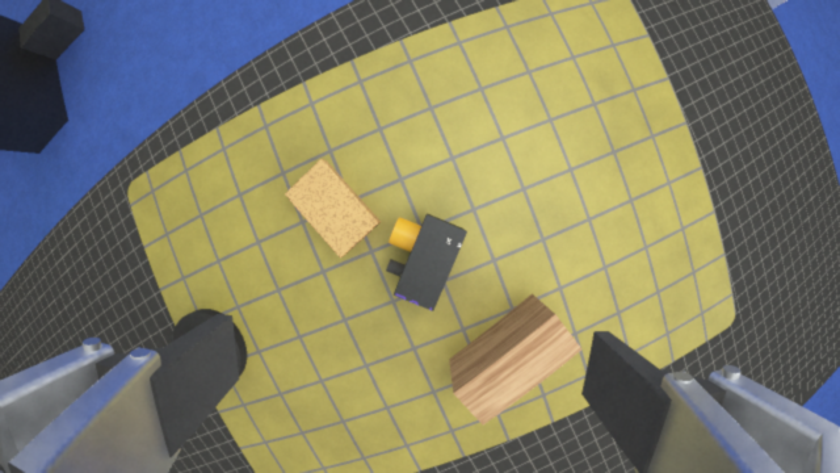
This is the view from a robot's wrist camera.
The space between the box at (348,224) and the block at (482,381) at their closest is 14.6 centimeters.
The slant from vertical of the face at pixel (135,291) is 90 degrees.
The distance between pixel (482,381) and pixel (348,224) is 18.1 centimeters.
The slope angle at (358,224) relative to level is 0 degrees.
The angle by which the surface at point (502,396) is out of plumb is 90 degrees.
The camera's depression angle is 85 degrees.
